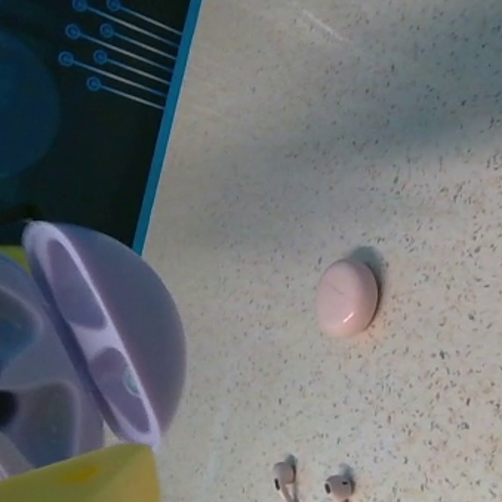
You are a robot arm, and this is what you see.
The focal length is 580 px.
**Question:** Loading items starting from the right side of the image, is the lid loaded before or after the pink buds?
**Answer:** After.

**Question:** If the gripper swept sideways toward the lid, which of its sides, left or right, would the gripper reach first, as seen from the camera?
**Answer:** Right.

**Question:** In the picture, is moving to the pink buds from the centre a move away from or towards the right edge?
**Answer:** Towards.

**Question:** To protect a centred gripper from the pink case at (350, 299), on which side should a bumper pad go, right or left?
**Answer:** Right.

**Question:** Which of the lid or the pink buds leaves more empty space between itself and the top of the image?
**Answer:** The pink buds.

